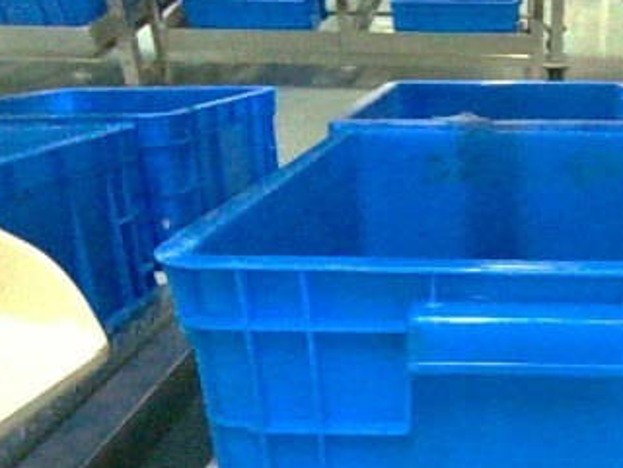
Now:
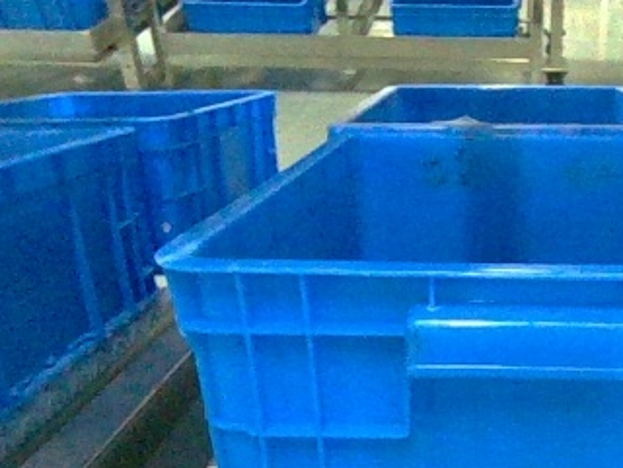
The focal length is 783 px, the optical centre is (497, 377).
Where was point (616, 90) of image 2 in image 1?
[617, 86]
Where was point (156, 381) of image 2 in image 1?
[157, 377]
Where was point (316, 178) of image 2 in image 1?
[316, 174]
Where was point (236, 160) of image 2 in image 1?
[237, 156]
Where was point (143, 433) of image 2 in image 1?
[143, 430]
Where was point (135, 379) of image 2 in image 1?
[135, 376]
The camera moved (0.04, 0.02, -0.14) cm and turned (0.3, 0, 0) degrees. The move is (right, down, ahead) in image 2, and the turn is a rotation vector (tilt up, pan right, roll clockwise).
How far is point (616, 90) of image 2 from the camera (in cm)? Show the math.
In image 1: (617, 86)
Lens distortion: small
Without the rotation = (617, 86) rotated by (-0.3, 0, 0) degrees = (617, 91)
Shift in x = 617 - 616 = 1 px, too small to triangulate
Depth by eye ≈ 107.0 cm
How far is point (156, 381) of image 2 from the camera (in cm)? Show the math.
In image 1: (157, 377)
Lens distortion: small
Without the rotation = (157, 377) rotated by (-0.3, 0, 0) degrees = (157, 381)
Shift in x = 157 - 156 = 1 px, too small to triangulate
Depth by eye ≈ 55.7 cm
